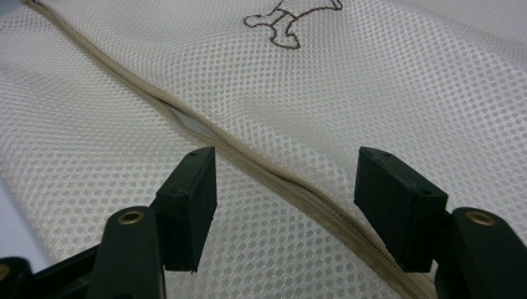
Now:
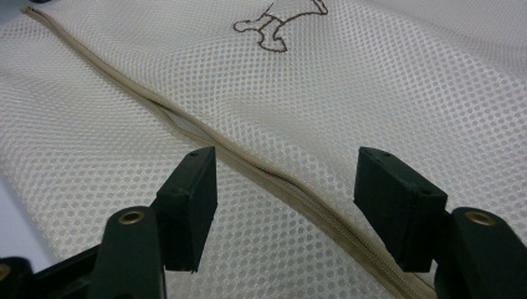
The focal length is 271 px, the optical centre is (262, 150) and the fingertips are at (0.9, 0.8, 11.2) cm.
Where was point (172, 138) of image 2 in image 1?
[179, 139]
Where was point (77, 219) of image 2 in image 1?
[80, 227]
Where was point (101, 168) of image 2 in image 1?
[105, 171]
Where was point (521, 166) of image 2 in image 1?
out of view
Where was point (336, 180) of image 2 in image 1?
[346, 180]
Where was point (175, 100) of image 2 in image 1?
[183, 98]
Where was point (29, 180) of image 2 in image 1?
[29, 183]
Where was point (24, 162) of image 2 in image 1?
[23, 164]
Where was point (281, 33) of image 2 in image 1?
[294, 28]
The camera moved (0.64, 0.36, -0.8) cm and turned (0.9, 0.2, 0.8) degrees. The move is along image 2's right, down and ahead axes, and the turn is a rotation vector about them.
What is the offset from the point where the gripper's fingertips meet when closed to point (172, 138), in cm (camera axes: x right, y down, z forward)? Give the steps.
In image 1: (179, 139)
Lens distortion: small
Without the rotation = (179, 139) rotated by (-0.9, -0.2, -0.8) degrees = (178, 144)
Parallax in x = 178 - 172 = 6 px, too small to triangulate
Depth ≈ 15.7 cm
Right of the camera = (x - centre x) × depth / focal length = (172 - 262) × 15.7 / 271 = -5.2 cm
Down from the camera = (y - centre y) × depth / focal length = (138 - 150) × 15.7 / 271 = -0.7 cm
From the fingertips = (right, down, depth) - fingertips = (-5.2, -0.7, 15.7) - (0.9, 0.8, 11.2) = (-6.1, -1.5, 4.5) cm
Would the fingertips close on that exact spot? no
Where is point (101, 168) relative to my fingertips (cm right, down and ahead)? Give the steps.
In image 1: (105, 171)
Lens distortion: small, but the shift is too small to rely on once the turn is undone
Depth ≈ 13.8 cm
Right of the camera = (x - centre x) × depth / focal length = (101 - 262) × 13.8 / 271 = -8.2 cm
Down from the camera = (y - centre y) × depth / focal length = (168 - 150) × 13.8 / 271 = 0.9 cm
From the fingertips = (right, down, depth) - fingertips = (-8.2, 0.9, 13.8) - (0.9, 0.8, 11.2) = (-9.1, 0.1, 2.6) cm
Would the fingertips close on that exact spot? no
